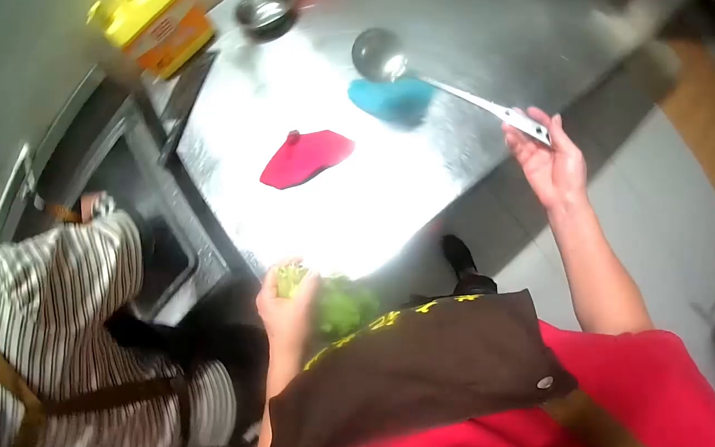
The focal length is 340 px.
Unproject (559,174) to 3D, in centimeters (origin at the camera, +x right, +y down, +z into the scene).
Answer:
(24.6, -6.5, 36.4)

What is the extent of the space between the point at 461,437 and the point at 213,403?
1.594ft

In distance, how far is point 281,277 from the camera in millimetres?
394

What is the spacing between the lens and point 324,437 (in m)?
0.222

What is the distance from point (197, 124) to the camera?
0.661 meters

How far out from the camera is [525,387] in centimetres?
19.0

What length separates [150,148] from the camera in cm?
67.5

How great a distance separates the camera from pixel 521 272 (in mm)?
1163

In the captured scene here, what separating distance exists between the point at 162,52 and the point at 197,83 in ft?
0.401

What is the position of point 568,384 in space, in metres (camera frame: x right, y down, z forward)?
(0.136, 0.105, 0.173)

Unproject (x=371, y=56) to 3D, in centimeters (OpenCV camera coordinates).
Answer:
(1.6, -24.3, 45.4)

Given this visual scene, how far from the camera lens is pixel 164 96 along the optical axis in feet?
2.262

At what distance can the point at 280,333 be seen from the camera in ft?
1.257

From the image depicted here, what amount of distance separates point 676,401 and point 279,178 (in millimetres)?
632

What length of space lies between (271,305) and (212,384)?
0.269m

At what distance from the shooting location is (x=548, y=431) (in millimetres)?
150
